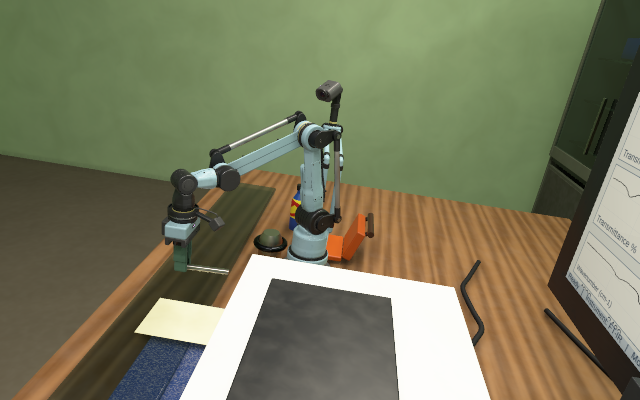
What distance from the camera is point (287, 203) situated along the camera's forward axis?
1900mm

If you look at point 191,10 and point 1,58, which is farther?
point 1,58

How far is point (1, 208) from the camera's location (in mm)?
3048

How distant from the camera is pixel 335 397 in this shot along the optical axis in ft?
2.049

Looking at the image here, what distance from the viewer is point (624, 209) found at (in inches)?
30.39

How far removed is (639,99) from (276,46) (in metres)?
2.913

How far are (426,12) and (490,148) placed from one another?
114.5cm

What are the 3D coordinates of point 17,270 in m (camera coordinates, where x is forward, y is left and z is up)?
(2.435, 1.659, -0.387)

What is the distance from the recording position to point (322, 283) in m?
0.894

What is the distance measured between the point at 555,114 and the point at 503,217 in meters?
1.727

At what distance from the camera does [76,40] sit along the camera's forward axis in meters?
3.506

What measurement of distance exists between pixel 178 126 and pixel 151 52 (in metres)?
0.601

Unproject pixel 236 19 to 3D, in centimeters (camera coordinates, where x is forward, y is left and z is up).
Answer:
(332.7, 62.6, 135.3)

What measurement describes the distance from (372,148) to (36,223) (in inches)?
96.56

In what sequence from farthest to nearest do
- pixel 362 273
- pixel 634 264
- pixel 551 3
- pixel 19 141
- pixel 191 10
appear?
pixel 19 141 > pixel 191 10 > pixel 551 3 > pixel 362 273 > pixel 634 264

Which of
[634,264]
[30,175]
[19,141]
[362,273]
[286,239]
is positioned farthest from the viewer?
[19,141]

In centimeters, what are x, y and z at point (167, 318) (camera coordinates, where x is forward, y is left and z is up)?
(109.2, 37.5, -29.1)

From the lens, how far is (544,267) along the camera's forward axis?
65.34 inches

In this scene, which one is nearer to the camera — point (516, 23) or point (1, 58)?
point (516, 23)

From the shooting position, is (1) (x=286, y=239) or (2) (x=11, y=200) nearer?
(1) (x=286, y=239)

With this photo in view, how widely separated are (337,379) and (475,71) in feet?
10.221

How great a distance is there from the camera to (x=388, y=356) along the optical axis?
71.6cm

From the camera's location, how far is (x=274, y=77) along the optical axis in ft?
11.341
